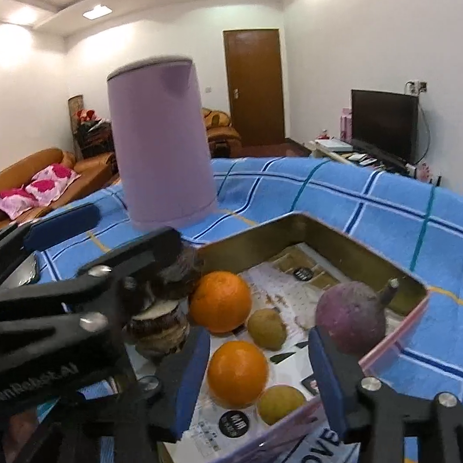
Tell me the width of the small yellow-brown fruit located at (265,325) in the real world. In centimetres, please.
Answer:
2.4 centimetres
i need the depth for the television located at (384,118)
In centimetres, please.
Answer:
147.6 centimetres
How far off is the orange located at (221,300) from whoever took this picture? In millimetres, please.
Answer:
184 millimetres
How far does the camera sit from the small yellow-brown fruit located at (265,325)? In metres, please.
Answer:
0.179 metres
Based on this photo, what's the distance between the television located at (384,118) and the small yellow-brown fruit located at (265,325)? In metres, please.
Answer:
1.855 metres
